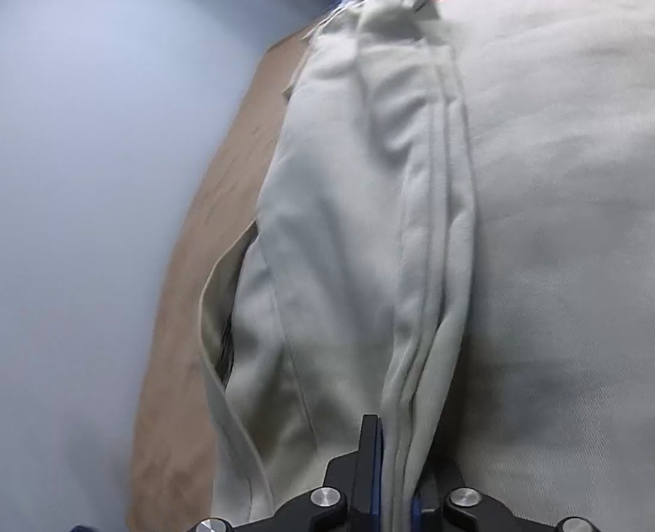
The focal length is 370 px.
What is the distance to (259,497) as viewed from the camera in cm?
13.1

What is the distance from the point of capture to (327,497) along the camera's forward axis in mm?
72

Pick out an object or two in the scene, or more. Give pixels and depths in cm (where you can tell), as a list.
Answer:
- cream garment (619, 213): 9.3 cm
- tan blanket (190, 333)

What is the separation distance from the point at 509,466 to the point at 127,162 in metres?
0.496

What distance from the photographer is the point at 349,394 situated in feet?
0.401

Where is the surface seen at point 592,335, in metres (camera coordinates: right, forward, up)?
(0.078, 0.086, -0.018)

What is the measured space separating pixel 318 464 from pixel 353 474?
0.051 metres

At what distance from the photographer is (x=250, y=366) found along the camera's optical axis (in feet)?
0.494

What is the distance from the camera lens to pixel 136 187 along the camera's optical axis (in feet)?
1.381

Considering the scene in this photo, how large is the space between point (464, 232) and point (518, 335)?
0.129 feet

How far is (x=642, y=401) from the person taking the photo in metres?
0.067

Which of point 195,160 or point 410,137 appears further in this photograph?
point 195,160

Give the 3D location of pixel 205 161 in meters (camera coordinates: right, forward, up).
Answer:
(-0.178, 0.493, 0.153)

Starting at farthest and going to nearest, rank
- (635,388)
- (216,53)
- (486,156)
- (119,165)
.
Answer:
(216,53)
(119,165)
(486,156)
(635,388)

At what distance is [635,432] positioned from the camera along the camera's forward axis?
0.065 metres

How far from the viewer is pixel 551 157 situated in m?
0.115

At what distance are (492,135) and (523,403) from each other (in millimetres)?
110

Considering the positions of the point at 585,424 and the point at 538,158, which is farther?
the point at 538,158
